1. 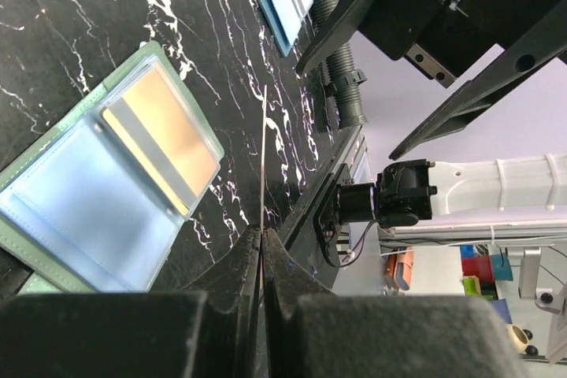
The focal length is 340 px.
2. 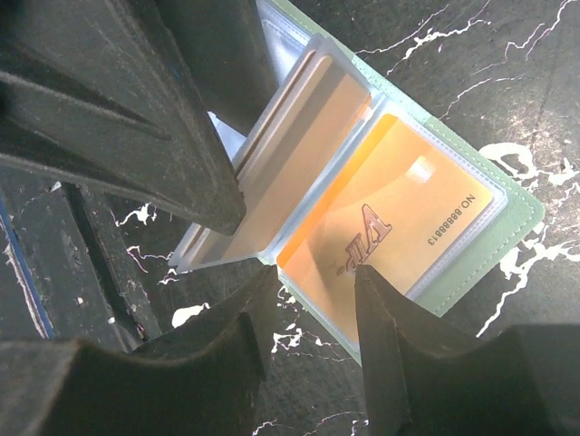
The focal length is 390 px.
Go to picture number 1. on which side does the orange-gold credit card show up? Left
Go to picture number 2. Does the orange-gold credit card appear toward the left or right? Right
